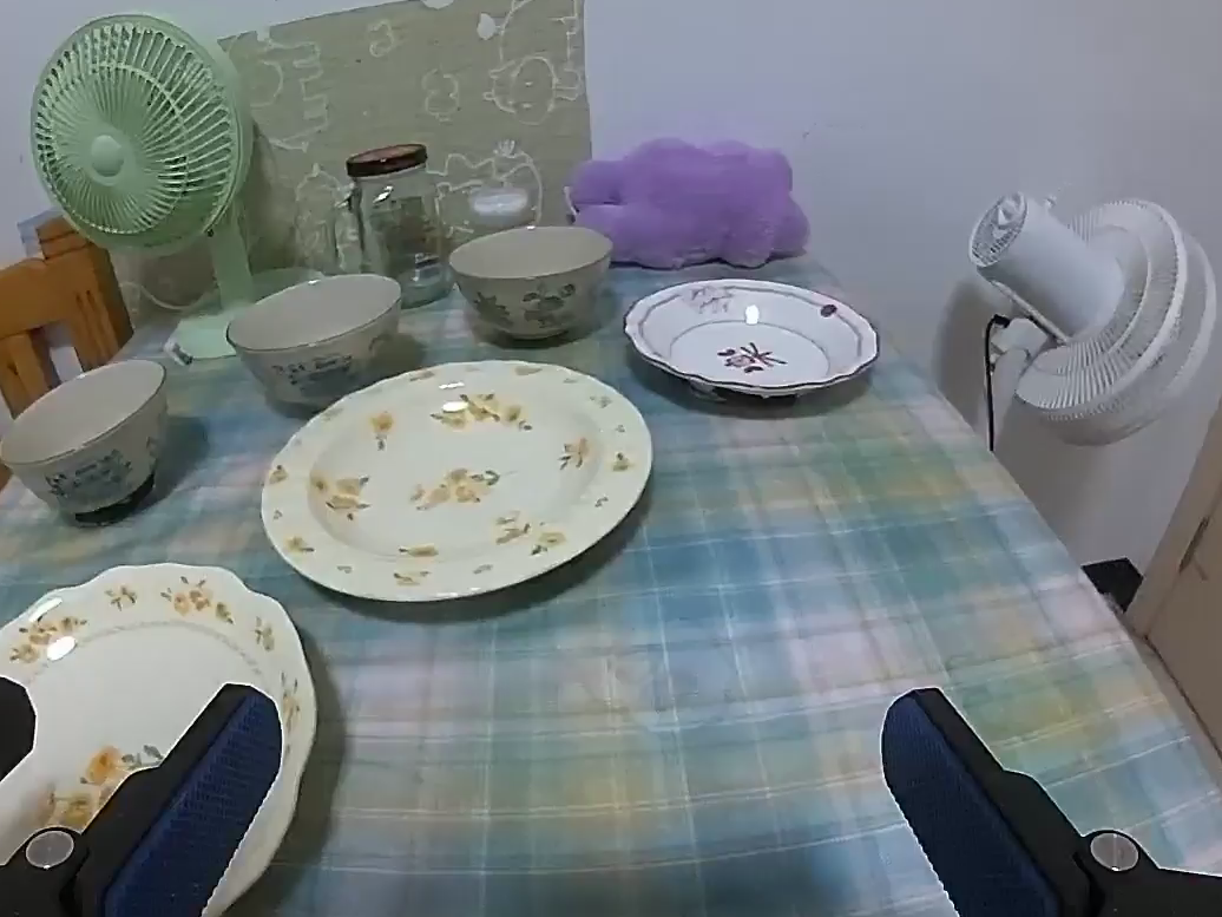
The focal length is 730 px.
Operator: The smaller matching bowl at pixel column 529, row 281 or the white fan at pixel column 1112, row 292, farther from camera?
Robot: white fan
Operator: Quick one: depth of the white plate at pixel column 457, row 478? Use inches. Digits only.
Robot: 15.7
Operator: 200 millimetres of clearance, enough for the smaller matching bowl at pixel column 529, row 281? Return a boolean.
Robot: true
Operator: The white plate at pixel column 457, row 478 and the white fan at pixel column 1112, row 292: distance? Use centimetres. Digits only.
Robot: 65.2
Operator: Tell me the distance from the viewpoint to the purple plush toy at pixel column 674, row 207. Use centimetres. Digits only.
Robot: 62.6
